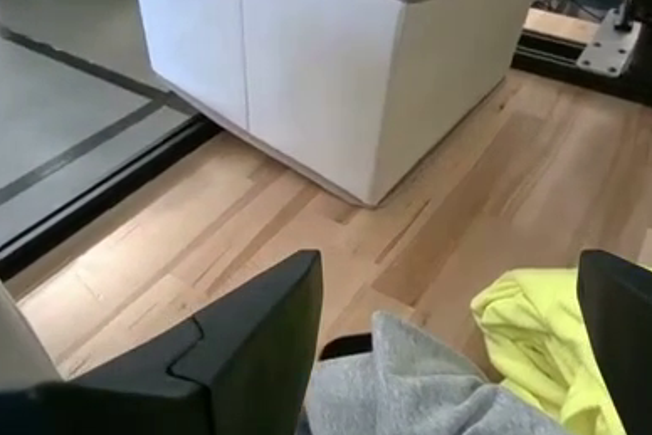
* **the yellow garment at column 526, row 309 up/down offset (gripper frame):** 131 mm down
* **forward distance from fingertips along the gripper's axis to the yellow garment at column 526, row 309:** 189 mm
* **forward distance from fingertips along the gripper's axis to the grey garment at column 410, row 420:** 94 mm
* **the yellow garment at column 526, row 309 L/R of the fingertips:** right
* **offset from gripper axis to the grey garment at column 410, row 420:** 10 mm left and 126 mm down
